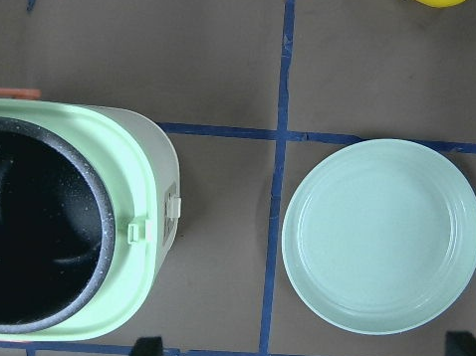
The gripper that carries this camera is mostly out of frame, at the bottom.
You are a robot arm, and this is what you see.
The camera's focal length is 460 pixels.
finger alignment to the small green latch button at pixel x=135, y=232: 9.5cm to the left / 1.2cm up
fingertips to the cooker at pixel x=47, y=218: 33.3cm
